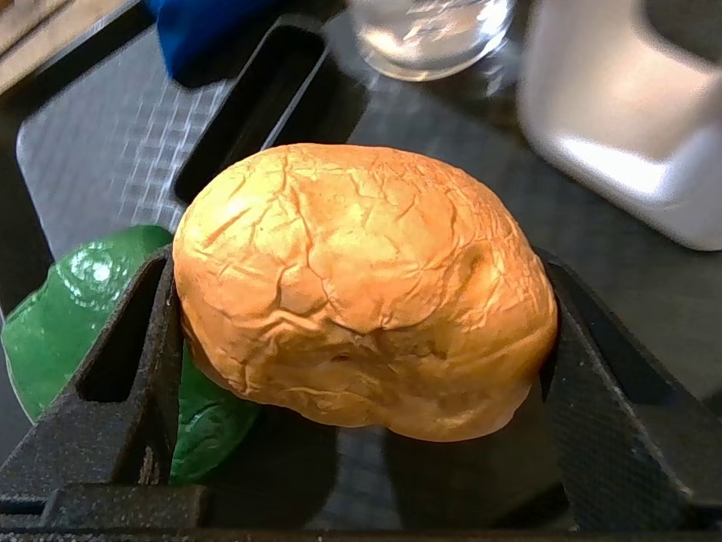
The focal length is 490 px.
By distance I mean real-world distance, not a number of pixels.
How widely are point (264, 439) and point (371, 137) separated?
5.30 inches

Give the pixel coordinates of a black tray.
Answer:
(83, 142)

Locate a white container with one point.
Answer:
[646,128]

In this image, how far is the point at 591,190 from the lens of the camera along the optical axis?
190 millimetres

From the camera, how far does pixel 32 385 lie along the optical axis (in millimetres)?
142

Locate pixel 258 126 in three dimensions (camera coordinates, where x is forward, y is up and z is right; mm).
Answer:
(225, 69, -49)

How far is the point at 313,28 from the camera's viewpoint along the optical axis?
22.0cm

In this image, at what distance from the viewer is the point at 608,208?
186 millimetres

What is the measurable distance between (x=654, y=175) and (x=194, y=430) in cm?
17.8

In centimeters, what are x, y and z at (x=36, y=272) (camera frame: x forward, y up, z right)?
(21.5, 0.0, -15.5)

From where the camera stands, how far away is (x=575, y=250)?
0.606 ft

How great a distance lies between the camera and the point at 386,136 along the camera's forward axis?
21.4cm

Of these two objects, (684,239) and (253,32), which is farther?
(253,32)

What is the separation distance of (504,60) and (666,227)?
0.095 metres

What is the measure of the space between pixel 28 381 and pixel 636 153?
22.0 centimetres

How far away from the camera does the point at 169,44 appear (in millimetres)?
233

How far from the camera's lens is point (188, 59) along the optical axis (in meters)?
0.243
